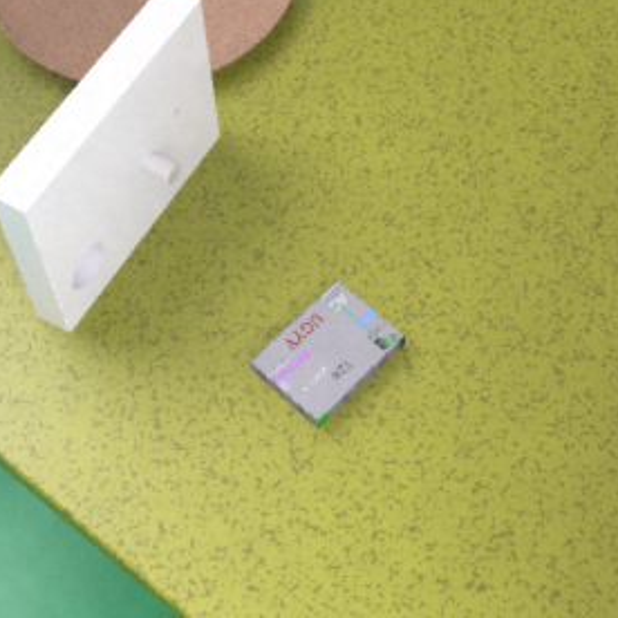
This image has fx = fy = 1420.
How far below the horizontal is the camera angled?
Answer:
About 63°.
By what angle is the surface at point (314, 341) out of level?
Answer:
About 0°.
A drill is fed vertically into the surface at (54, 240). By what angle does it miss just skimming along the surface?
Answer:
About 0°.
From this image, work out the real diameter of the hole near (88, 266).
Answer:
About 32 mm.
